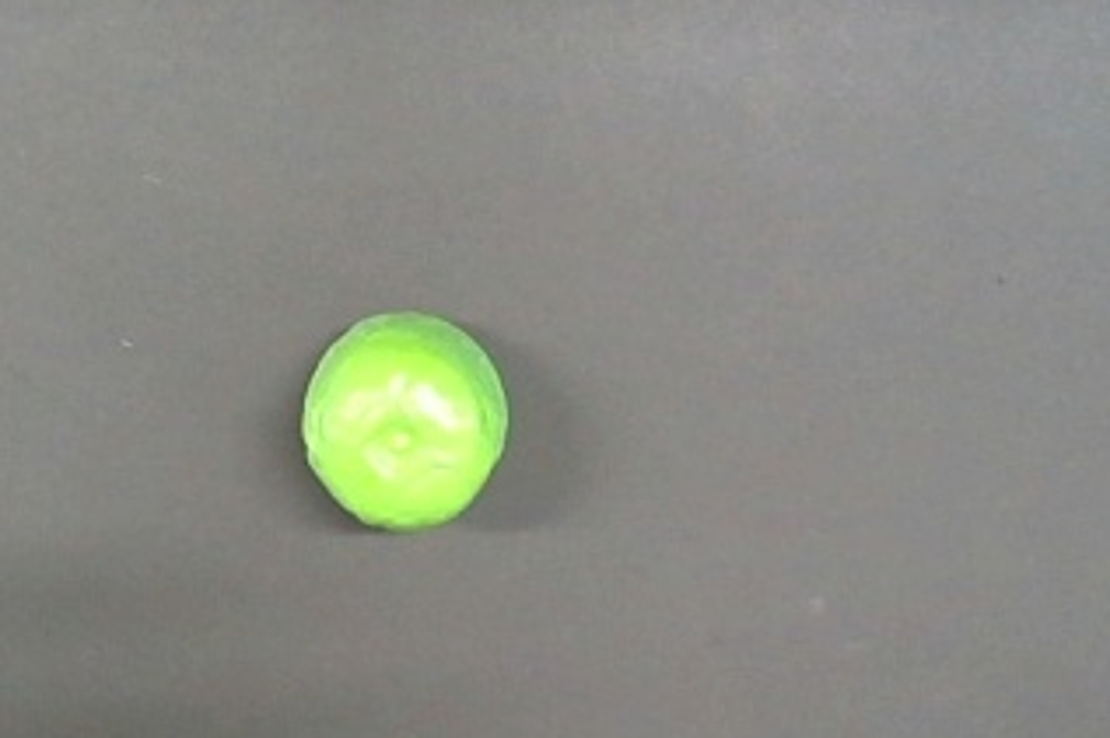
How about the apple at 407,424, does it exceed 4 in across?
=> No
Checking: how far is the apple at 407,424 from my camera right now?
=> 45.2 cm
